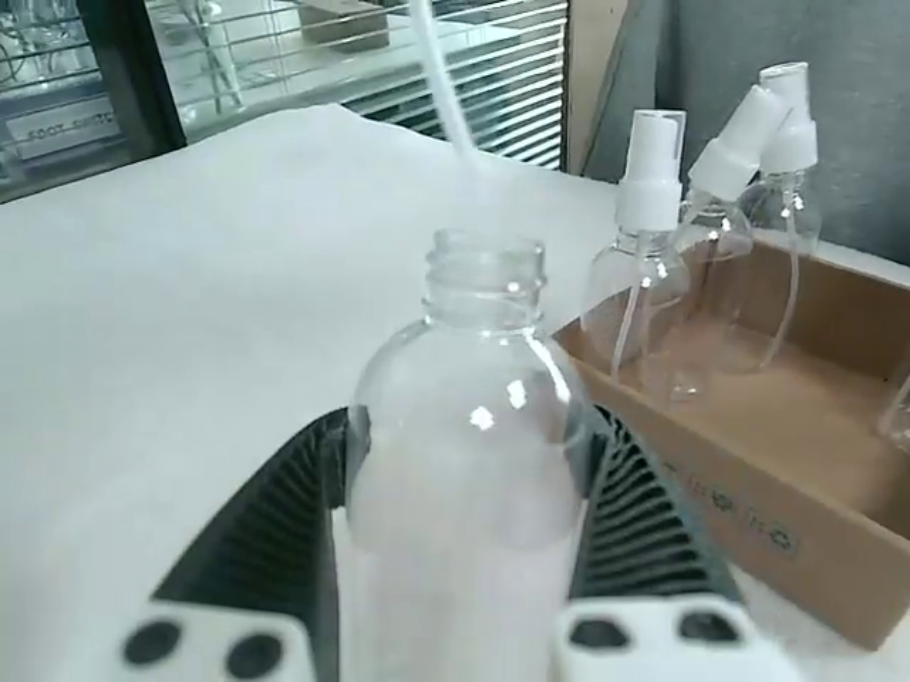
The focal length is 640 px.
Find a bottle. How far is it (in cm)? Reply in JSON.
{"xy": [469, 439], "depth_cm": 11.2}
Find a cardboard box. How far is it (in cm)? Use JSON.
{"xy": [814, 405], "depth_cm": 33.3}
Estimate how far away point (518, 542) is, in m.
0.118
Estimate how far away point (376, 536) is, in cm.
11.8
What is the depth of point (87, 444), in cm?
32.4
